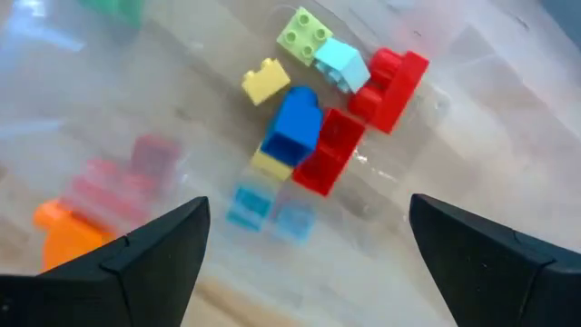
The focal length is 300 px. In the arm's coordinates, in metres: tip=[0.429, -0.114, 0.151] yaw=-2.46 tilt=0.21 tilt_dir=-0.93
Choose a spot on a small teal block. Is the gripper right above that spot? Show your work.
Small teal block: at (339, 64)
Spot straight below the gripper: (302, 165)
Gap right in the picture ≈ 0.027 m
Gap up in the picture ≈ 0.075 m
Picture right, in the arm's axes = (cos(yaw), sin(yaw)) = (cos(-2.46), sin(-2.46)) = (-0.777, -0.630)
Picture up, in the arm's axes = (-sin(yaw), cos(yaw)) = (0.630, -0.777)
Move = gap right × picture right + gap up × picture up = 0.027 × (-0.777, -0.630) + 0.075 × (0.630, -0.777) = (0.026, -0.075) m
Target = tip + move = (0.429, -0.114) + (0.026, -0.075) = (0.455, -0.189) m
Distance to move = √(0.026² + (-0.075)²) = 0.079 m
Lined up (within 0.02 m)? 0.079 ≥ 0.02, so no
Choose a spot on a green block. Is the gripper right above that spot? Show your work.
Green block: at (305, 34)
Spot straight below the gripper: (302, 165)
Gap right in the picture ≈ 0.002 m
Gap up in the picture ≈ 0.098 m
Picture right, in the arm's axes = (cos(yaw), sin(yaw)) = (cos(-2.46), sin(-2.46)) = (-0.777, -0.630)
Picture up, in the arm's axes = (-sin(yaw), cos(yaw)) = (0.630, -0.777)
Move = gap right × picture right + gap up × picture up = 0.002 × (-0.777, -0.630) + 0.098 × (0.630, -0.777) = (0.060, -0.077) m
Target = tip + move = (0.429, -0.114) + (0.060, -0.077) = (0.489, -0.191) m
Distance to move = √(0.060² + (-0.077)²) = 0.098 m
Lined up (within 0.02 m)? 0.098 ≥ 0.02, so no
